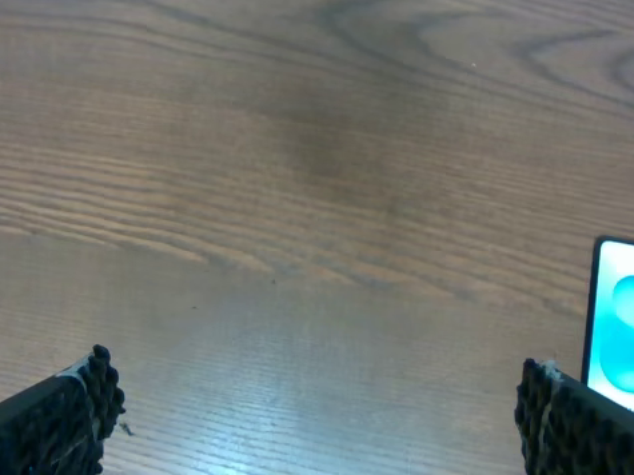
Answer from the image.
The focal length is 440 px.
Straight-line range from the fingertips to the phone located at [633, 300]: 39.8 centimetres.
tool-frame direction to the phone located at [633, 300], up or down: Down.
